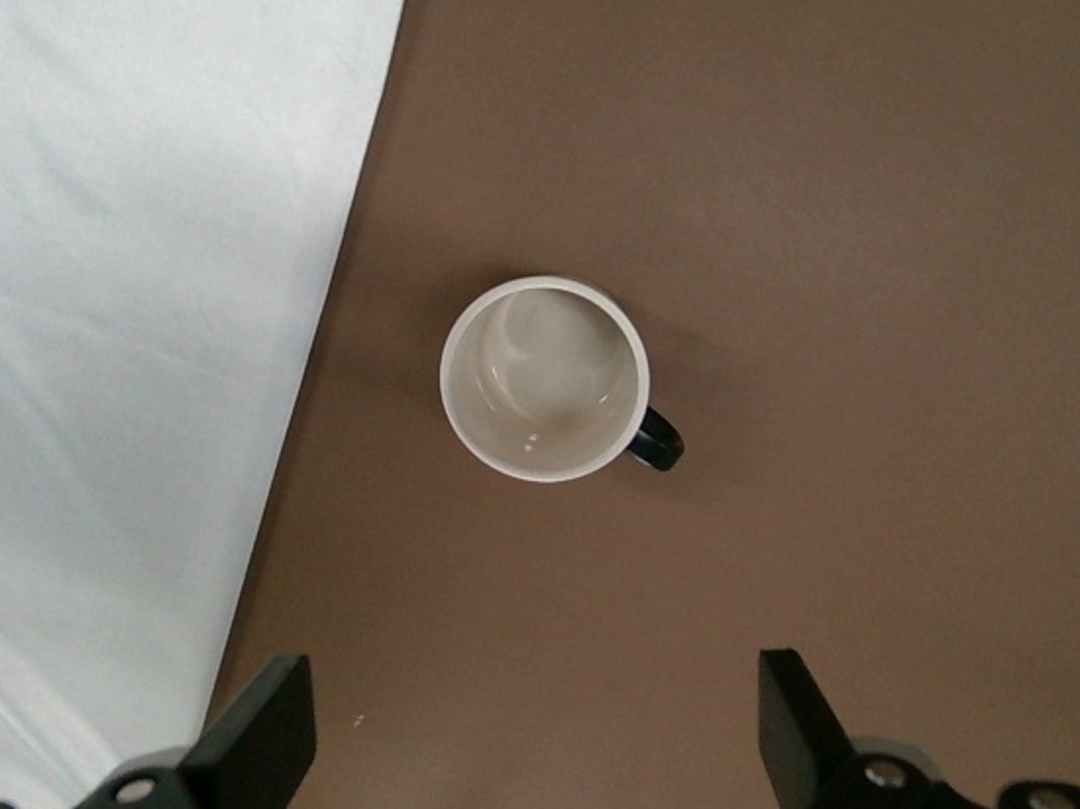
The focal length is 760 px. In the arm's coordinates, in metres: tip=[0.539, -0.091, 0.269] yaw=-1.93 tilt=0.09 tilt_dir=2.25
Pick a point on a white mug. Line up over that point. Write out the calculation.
White mug: at (544, 379)
Where the gripper would land: (585, 401)
Error right in the image ≈ -0.023 m
Error up in the image ≈ 0.013 m
Image right, in the arm's axes = (cos(yaw), sin(yaw)) = (cos(-1.93), sin(-1.93)) = (-0.352, -0.936)
Image up, in the arm's axes = (-sin(yaw), cos(yaw)) = (0.936, -0.352)
Move = error right × image right + error up × image up = -0.023 × (-0.352, -0.936) + 0.013 × (0.936, -0.352) = (0.020, 0.017) m
Goal = tip + move = (0.539, -0.091) + (0.020, 0.017) = (0.559, -0.074) m
Distance to move = √(0.020² + 0.017²) = 0.026 m
Lined up before moving (within 0.02 m)? 0.026 ≥ 0.02, so no
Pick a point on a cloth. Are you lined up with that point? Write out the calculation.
Cloth: at (132, 305)
Where the gripper would land: (585, 401)
Error right in the image ≈ -0.255 m
Error up in the image ≈ 0.056 m
Image right, in the arm's axes = (cos(yaw), sin(yaw)) = (cos(-1.93), sin(-1.93)) = (-0.352, -0.936)
Image up, in the arm's axes = (-sin(yaw), cos(yaw)) = (0.936, -0.352)
Move = error right × image right + error up × image up = -0.255 × (-0.352, -0.936) + 0.056 × (0.936, -0.352) = (0.142, 0.219) m
Goal = tip + move = (0.539, -0.091) + (0.142, 0.219) = (0.681, 0.128) m
Distance to move = √(0.142² + 0.219²) = 0.261 m
Lined up (within 0.02 m)? 0.261 ≥ 0.02, so no
